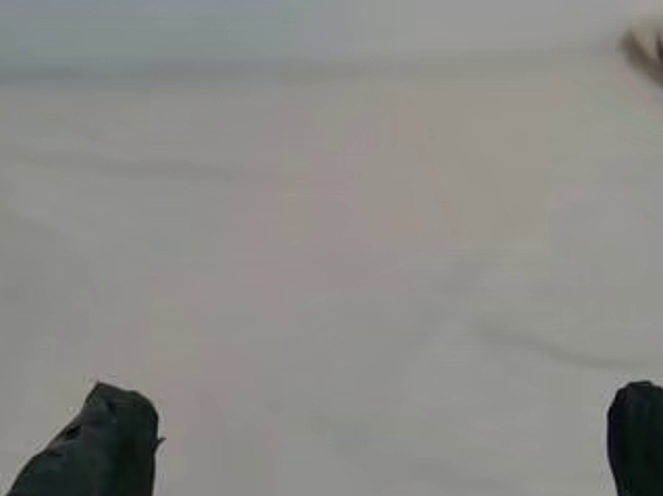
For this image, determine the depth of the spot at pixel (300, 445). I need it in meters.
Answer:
~0.539 meters
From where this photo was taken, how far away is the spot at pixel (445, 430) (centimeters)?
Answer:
~56.2 centimeters
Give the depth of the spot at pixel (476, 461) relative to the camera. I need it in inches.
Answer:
~21.4 inches
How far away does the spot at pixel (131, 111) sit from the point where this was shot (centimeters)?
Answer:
~85.7 centimeters
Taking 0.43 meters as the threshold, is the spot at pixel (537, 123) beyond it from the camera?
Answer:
yes
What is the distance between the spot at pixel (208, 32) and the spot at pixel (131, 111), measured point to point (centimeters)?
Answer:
~12.2 centimeters
